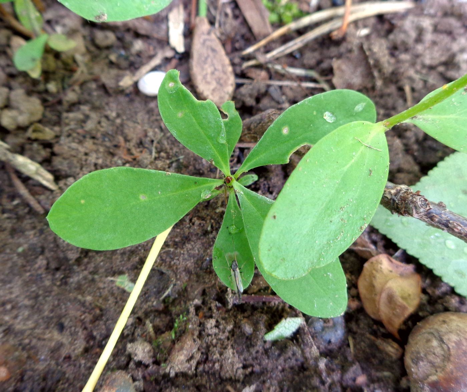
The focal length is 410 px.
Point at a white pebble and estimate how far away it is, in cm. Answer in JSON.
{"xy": [150, 83], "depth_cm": 8.6}
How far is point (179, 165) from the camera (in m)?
0.082
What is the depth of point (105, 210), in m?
0.063
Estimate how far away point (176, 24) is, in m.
0.094
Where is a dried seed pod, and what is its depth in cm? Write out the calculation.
Position in the image: (389, 290)
Endpoints: (380, 254), (398, 337)
Size in pixels = sqrt((398 - 380)^2 + (337 - 254)^2) = 85 px
Real size: about 1.5 cm
Distance from the camera = focal length * real size / size in pixels = 410 * 1.5 / 85 = 7.2 cm
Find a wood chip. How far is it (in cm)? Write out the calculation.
Position in the image: (210, 65)
Endpoints: (198, 17), (220, 105)
Size in pixels = sqrt((220 - 198)^2 + (105 - 17)^2) = 91 px
Real size: about 2.0 cm
Distance from the camera = focal length * real size / size in pixels = 410 * 2.0 / 91 = 9.0 cm
